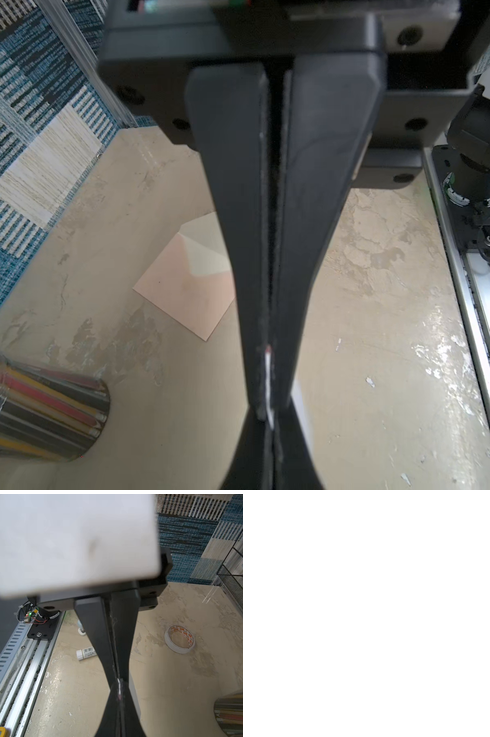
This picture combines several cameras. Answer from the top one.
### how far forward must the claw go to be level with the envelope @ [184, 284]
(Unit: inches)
About 11.4 inches.

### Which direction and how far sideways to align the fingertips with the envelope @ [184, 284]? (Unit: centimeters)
Left by 13.1 centimeters.

